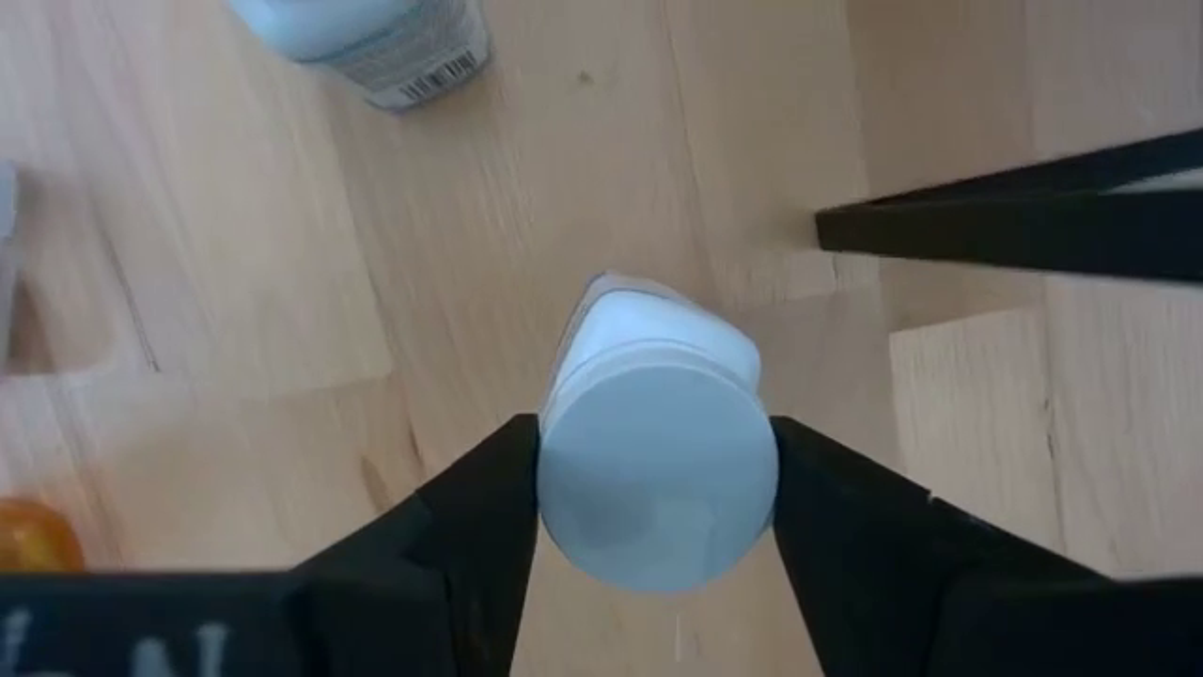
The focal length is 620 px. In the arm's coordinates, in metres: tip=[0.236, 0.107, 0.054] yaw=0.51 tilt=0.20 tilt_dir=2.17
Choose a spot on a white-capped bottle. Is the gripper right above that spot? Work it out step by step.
White-capped bottle: pixel (658, 478)
Spot straight below the gripper: (659, 442)
Offset right in the image ≈ -0.001 m
Offset up in the image ≈ 0.000 m
Image right, in the arm's axes = (cos(yaw), sin(yaw)) = (cos(0.51), sin(0.51)) = (0.873, 0.488)
Image up, in the arm's axes = (-sin(yaw), cos(yaw)) = (-0.488, 0.873)
Move = offset right · image right + offset up · image up = -0.001 · (0.873, 0.488) + 0.000 · (-0.488, 0.873) = (-0.001, 0.000) m
Goal = tip + move = (0.236, 0.107) + (-0.001, 0.000) = (0.235, 0.107) m
Distance to move = √((-0.001)² + 0.000²) = 0.001 m
Lined up (within 0.02 m)? 0.001 < 0.02, so yes
